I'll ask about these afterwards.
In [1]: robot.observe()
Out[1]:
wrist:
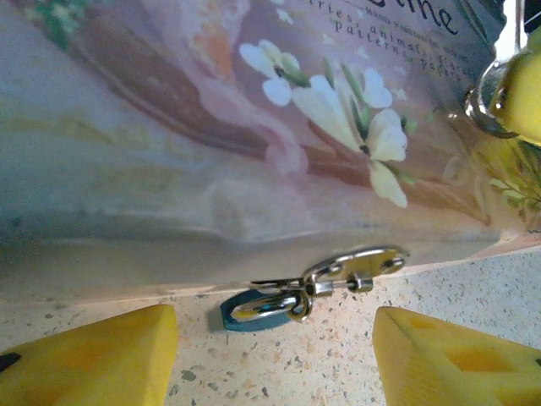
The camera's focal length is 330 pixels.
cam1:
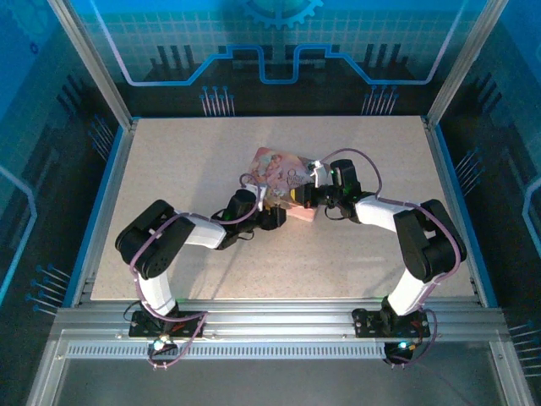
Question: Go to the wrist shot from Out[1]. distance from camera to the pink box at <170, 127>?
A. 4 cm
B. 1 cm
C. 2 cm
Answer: A.

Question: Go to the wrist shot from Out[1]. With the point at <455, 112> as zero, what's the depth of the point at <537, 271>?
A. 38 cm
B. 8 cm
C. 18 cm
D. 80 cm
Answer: C.

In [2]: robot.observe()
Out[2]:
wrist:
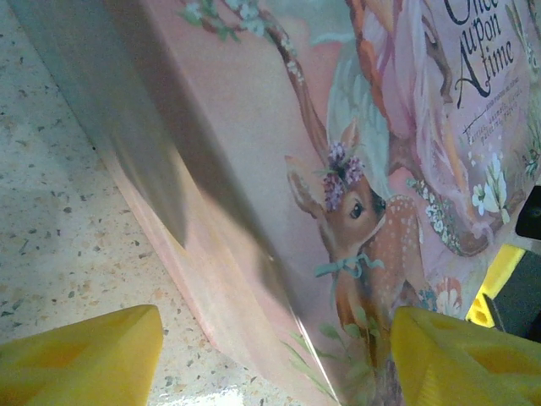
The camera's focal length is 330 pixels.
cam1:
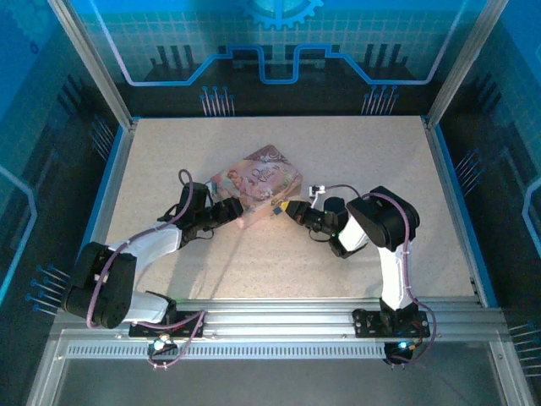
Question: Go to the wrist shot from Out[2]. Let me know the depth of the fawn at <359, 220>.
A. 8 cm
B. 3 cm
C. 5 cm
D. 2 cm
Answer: A.

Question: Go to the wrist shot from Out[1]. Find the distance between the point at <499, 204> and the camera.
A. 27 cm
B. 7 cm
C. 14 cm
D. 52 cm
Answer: B.

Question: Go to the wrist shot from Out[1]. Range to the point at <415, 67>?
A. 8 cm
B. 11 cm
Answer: A.

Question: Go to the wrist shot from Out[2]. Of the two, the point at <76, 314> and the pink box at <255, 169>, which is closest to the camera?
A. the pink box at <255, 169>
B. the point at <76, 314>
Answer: A.

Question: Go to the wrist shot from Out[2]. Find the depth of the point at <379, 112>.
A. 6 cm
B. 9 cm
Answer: B.

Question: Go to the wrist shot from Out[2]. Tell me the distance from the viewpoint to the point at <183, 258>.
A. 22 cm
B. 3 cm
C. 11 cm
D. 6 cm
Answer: C.

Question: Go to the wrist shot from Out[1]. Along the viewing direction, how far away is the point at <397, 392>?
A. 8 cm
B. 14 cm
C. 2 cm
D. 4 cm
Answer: A.

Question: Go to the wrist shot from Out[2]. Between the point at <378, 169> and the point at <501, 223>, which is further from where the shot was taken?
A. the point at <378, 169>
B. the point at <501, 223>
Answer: B.

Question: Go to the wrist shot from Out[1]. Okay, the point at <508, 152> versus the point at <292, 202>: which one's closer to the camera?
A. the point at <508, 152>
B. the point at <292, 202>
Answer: B.

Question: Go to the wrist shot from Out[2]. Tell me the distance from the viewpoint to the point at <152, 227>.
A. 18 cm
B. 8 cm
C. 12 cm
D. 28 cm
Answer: C.

